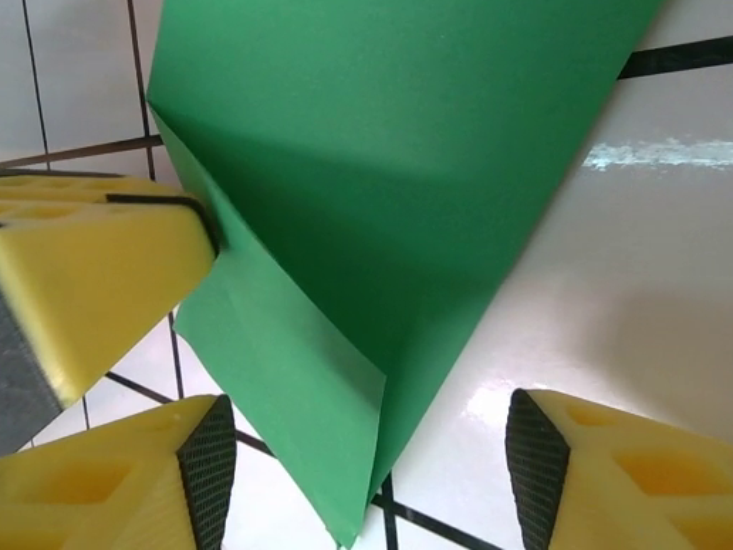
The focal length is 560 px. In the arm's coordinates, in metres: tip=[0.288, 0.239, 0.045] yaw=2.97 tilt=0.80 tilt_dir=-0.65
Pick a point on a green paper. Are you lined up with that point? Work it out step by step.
Green paper: at (395, 46)
Where the gripper would land if it went straight down: (481, 361)
Offset right in the picture ≈ -0.014 m
Offset up in the picture ≈ 0.066 m
Picture right, in the arm's axes = (cos(yaw), sin(yaw)) = (cos(2.97), sin(2.97)) = (-0.985, 0.171)
Picture up, in the arm's axes = (-sin(yaw), cos(yaw)) = (-0.171, -0.985)
Move = offset right · picture right + offset up · picture up = -0.014 · (-0.985, 0.171) + 0.066 · (-0.171, -0.985) = (0.003, -0.067) m
Target = tip + move = (0.288, 0.239) + (0.003, -0.067) = (0.291, 0.172) m
Length of the move = √(0.003² + (-0.067)²) = 0.067 m
Lined up (within 0.02 m)? 0.067 ≥ 0.02, so no
